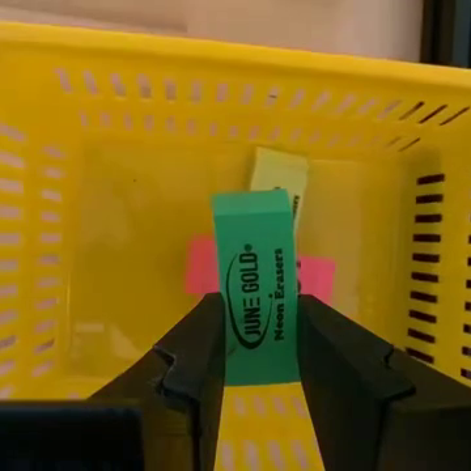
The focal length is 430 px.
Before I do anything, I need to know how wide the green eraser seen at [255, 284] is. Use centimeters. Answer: 1.8 cm.
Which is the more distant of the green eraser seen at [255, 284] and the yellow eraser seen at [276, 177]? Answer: The yellow eraser.
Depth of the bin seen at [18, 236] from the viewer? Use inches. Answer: 4.7 in.
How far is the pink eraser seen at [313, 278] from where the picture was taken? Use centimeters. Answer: 14.6 cm.
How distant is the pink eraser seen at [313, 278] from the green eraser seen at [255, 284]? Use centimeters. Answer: 5.1 cm.
